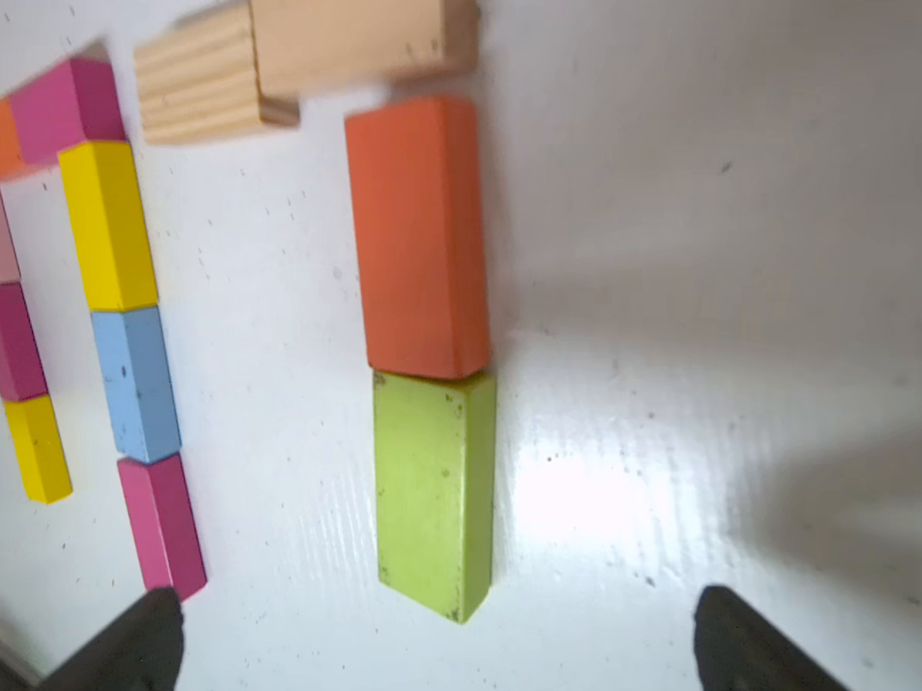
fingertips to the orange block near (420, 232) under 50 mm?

nope

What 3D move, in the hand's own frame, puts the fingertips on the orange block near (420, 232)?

4 mm left, then 52 mm up, then 55 mm forward

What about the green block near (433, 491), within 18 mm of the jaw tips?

nope

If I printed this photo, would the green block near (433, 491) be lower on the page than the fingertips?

nope

